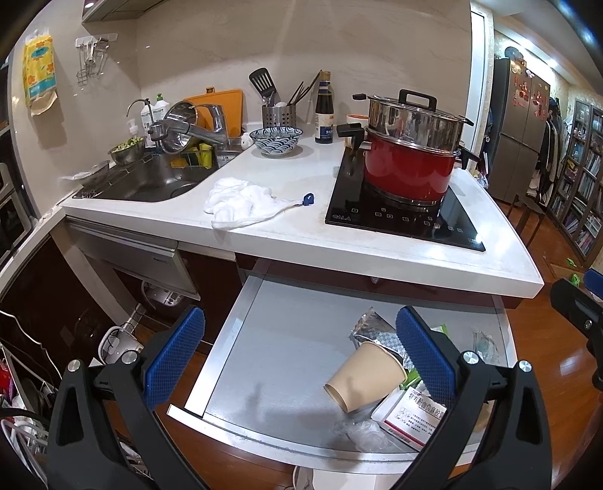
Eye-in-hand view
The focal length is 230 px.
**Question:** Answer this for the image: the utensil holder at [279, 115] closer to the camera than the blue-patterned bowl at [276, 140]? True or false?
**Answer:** false

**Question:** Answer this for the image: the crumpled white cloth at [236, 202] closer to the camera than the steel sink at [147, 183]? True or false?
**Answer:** true

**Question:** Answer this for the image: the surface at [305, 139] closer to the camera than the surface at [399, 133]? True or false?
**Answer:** false

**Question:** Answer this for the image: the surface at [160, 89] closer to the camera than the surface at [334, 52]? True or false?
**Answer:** false

